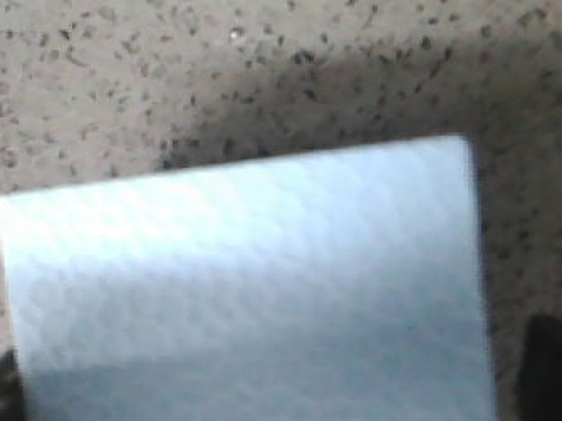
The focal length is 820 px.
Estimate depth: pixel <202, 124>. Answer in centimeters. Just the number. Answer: 16.8
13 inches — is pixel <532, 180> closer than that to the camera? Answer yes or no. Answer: yes
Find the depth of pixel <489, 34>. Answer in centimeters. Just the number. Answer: 15.4
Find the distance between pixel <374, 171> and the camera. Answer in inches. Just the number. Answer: 3.8
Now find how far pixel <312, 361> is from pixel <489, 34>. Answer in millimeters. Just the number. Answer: 85
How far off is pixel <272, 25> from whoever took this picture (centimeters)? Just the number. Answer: 16.3
